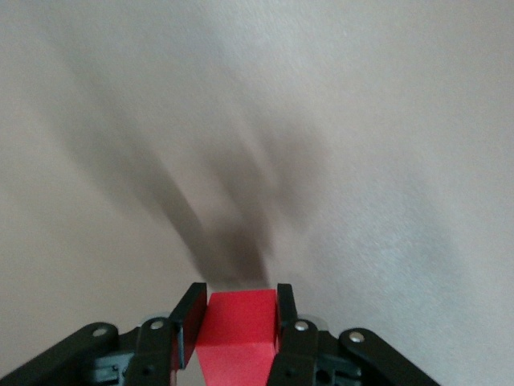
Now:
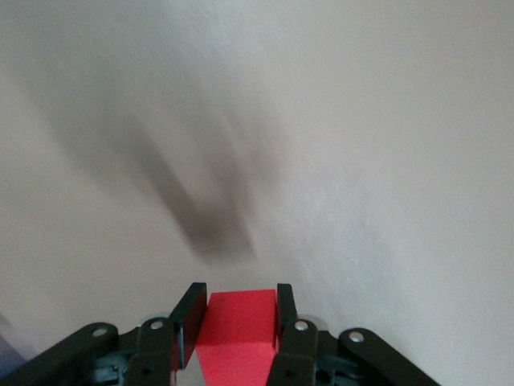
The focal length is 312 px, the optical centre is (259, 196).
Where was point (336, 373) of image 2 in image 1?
on the gripper
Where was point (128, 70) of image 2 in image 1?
[299, 300]
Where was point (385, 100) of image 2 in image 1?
out of view
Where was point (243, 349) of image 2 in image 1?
moved
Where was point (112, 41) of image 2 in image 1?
[286, 277]
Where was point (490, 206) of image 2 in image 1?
out of view
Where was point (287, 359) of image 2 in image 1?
on the gripper
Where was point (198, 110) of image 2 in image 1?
hidden
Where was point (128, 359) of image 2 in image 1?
on the gripper
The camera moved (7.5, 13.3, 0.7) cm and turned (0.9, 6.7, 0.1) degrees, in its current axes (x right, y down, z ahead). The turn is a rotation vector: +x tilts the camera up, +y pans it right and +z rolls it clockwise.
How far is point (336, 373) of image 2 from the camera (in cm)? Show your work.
Match in image 1: it moves with the camera, so can't triangulate
Depth ≈ 10.5 cm
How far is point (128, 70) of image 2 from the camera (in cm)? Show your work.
Match in image 1: (299, 300)
Lens distortion: small
With the camera's turn undone = (299, 300) rotated by (-0.9, -6.7, -0.1) degrees = (263, 305)
Parallax in y = 305 − 70 = 235 px
Pixels from centre = 305 − 196 = 109 px
Depth = (focal length × move down − pixels from centre × move ahead) ÷ parallax = (312 × 13.3 − 109 × 0.7) ÷ 235 = (4149.6 − 76.3) ÷ 235 = 4073.3 ÷ 235 = 17.3 cm
